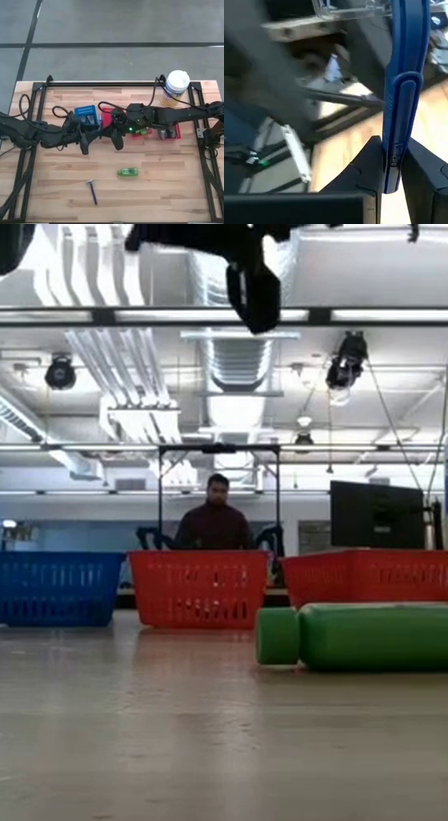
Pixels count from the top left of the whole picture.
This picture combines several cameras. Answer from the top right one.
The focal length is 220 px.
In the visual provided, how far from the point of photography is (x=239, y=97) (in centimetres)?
12.7

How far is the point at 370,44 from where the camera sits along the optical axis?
0.345 ft

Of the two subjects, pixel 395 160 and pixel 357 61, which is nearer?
pixel 395 160

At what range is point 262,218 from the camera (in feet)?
0.12

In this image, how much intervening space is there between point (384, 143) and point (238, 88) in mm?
83

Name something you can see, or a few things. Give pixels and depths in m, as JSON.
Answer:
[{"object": "thin dark blue razor", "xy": [400, 78], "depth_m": 0.065}]

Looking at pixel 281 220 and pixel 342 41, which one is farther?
pixel 342 41

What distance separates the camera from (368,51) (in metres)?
0.11

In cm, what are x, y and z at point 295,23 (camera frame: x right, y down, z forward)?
(-2.2, -5.0, 13.0)

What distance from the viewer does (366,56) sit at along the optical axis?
114mm

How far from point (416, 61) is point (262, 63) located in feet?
0.20

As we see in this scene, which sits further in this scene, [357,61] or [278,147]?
[278,147]

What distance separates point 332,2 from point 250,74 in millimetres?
61

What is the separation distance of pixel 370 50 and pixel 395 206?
335mm

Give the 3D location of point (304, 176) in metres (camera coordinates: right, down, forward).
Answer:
(-0.077, 0.160, 0.568)

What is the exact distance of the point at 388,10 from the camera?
0.11 m

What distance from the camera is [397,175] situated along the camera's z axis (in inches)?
3.58

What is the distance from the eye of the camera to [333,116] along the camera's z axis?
2.084 feet
